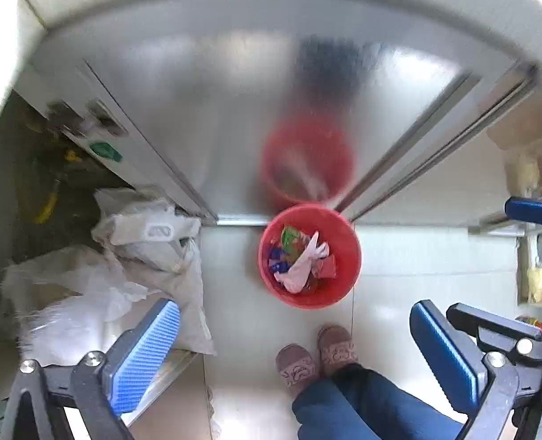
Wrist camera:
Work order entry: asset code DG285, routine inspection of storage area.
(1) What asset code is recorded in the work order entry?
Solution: DG285
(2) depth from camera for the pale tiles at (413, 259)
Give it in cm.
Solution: 79.2 centimetres.
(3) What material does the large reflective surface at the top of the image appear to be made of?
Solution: Shiny metal
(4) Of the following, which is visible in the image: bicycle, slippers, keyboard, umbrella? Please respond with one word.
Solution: Slippers
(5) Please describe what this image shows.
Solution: The image shows a downward view of a pale tiled floor where a person in blue trousers stands near a round container holding assorted colourful items, with a reflective surface above, plastic bags to the left and gripper fingers at both sides.
